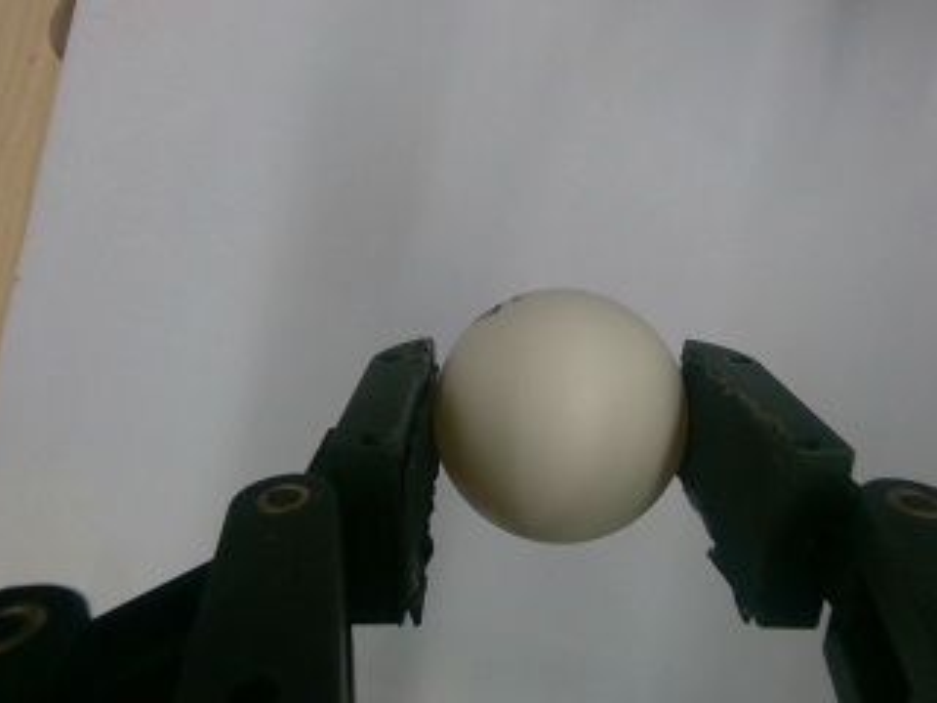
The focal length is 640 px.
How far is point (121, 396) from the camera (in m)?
0.319
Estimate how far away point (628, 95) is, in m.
0.287
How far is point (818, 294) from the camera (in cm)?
26.9
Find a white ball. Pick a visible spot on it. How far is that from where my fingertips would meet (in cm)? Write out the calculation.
Where the fingertips would meet: pixel (557, 394), depth ≈ 11.4 cm
White ball: pixel (560, 414), depth ≈ 7.9 cm
Ahead = object depth - fingertip depth = 7.9 - 11.4 = -3.5 cm
Right of the fingertips ≈ -0.3 cm
Down from the fingertips ≈ 0.0 cm
Distance = √(ahead² + right² + down²) = √((-3.5)² + (-0.3)² + 0.0²) = 3.5 cm
